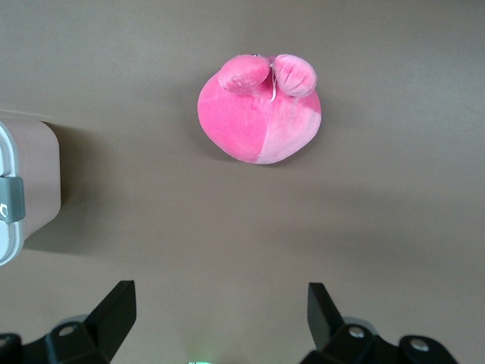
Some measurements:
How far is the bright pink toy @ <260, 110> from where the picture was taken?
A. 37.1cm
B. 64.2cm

A. 37.1cm

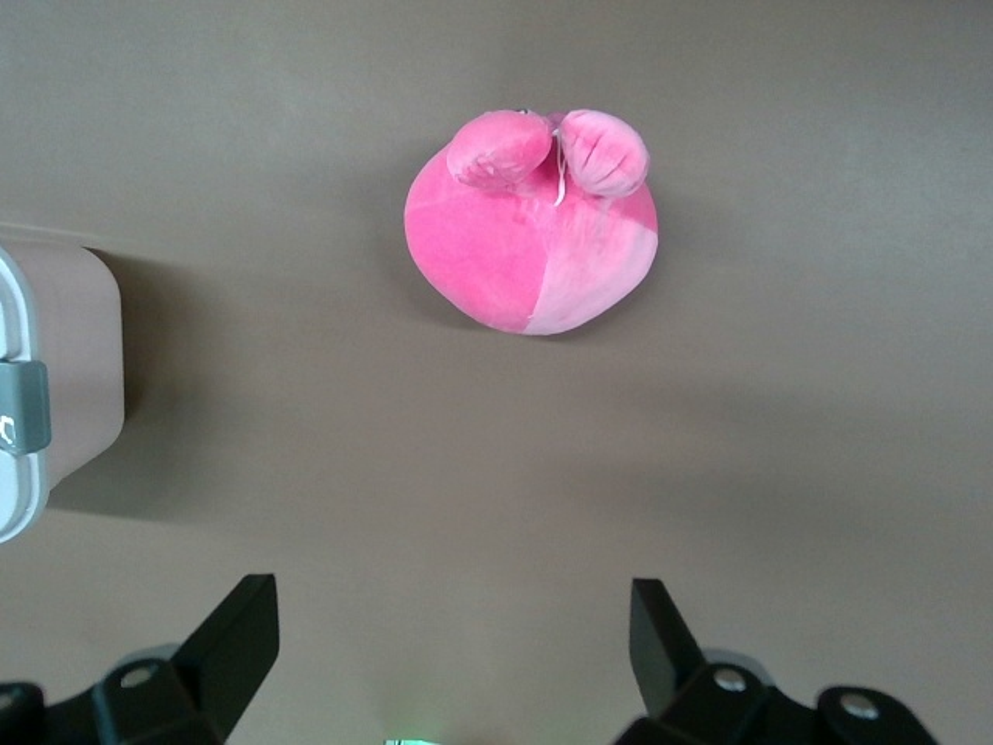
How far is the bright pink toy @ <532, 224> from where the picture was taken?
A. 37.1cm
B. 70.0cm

A. 37.1cm

